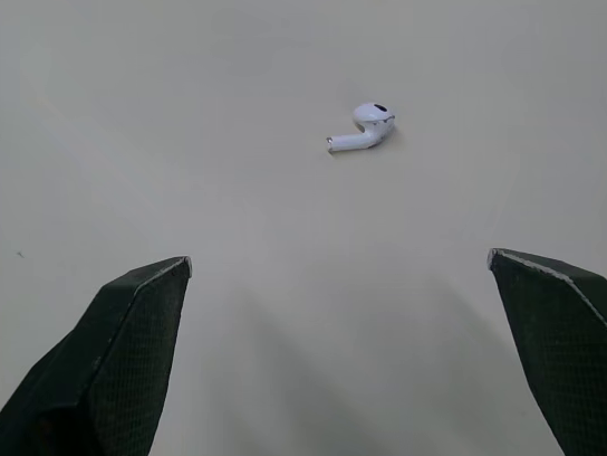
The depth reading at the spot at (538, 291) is 83 mm.
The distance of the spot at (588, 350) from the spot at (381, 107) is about 145 mm.
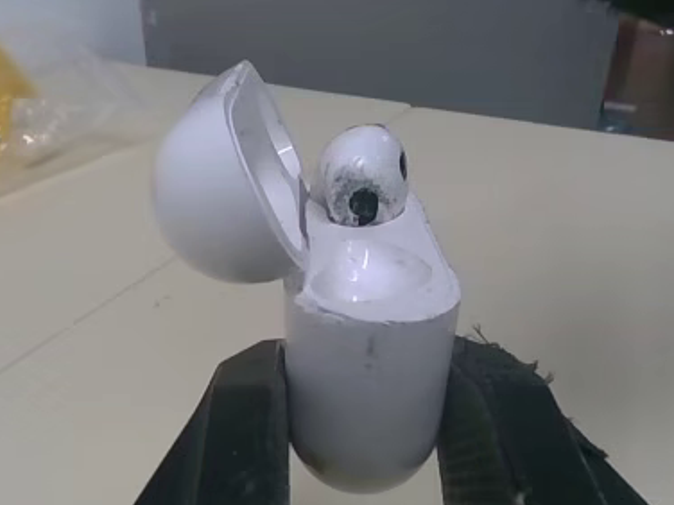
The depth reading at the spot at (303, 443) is 84 mm.
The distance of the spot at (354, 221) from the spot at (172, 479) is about 35 mm.
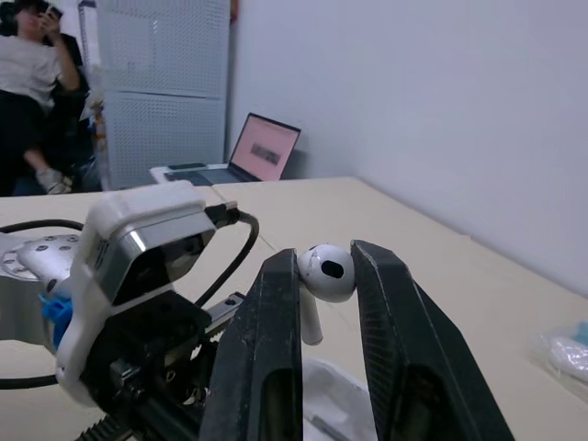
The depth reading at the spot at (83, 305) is 147 mm.
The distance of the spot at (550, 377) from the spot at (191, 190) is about 440 mm.
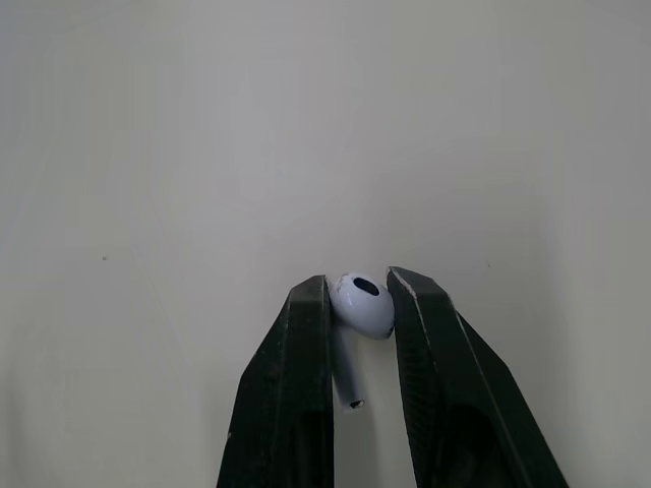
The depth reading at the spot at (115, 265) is 113 mm.
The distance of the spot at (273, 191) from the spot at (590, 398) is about 100 mm.
